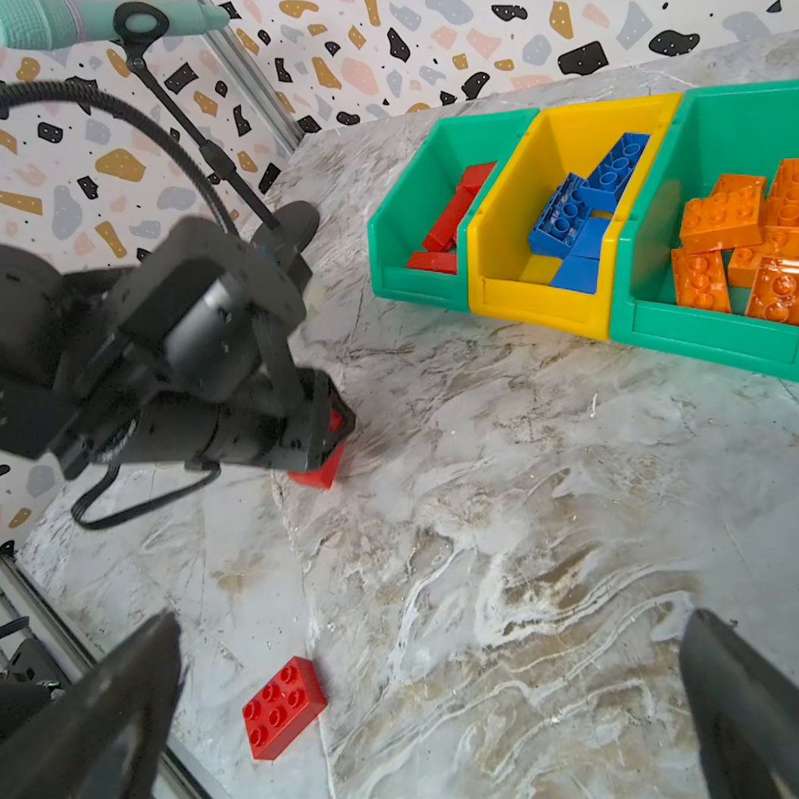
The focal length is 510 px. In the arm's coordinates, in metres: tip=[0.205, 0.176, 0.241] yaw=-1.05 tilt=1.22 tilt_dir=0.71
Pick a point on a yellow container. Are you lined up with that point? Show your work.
Yellow container: pixel (571, 137)
Spot straight below the gripper: (643, 753)
Gap right in the picture ≈ 0.052 m, after correcting for the viewing angle (in raw pixels, the point is left of the landing spot)
Gap up in the picture ≈ 0.402 m
Picture right, in the arm's axes = (cos(yaw), sin(yaw)) = (cos(-1.05), sin(-1.05)) = (0.498, -0.867)
Picture up, in the arm's axes = (-sin(yaw), cos(yaw)) = (0.867, 0.498)
Move = gap right * picture right + gap up * picture up = 0.052 * (0.498, -0.867) + 0.402 * (0.867, 0.498) = (0.374, 0.155) m
Goal = tip + move = (0.205, 0.176) + (0.374, 0.155) = (0.579, 0.331) m
Length of the move = sqrt(0.374^2 + 0.155^2) = 0.405 m
Lined up (within 0.02 m)? 0.405 >= 0.02, so no
